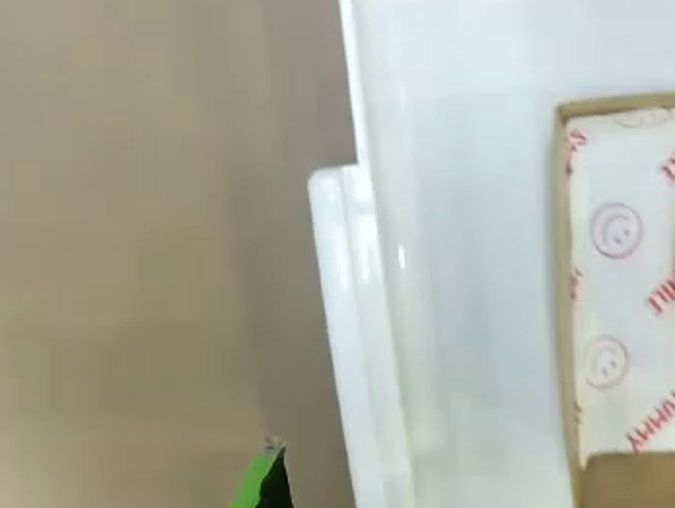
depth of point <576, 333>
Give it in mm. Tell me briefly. Looks like 222 mm.
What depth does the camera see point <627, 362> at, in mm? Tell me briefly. Looks like 222 mm.
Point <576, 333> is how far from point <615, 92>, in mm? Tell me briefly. Roughly 81 mm in a straight line.
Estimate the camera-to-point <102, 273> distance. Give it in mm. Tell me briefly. That's 251 mm.
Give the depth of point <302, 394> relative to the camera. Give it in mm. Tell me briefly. That's 246 mm.
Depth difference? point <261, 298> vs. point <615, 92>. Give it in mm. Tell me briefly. Around 32 mm, I think.
